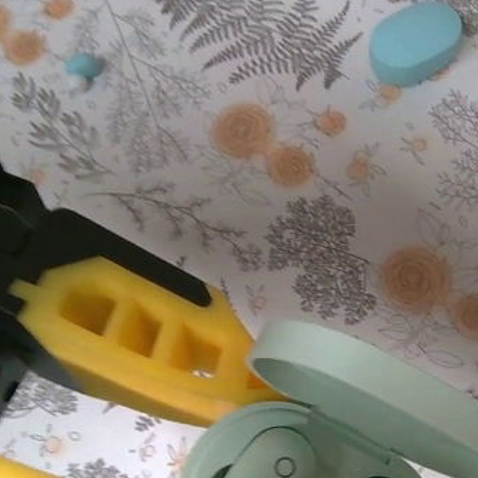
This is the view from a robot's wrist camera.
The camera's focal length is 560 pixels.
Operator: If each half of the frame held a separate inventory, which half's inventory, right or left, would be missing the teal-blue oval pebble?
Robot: Left
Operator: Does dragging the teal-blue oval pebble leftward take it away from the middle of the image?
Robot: No
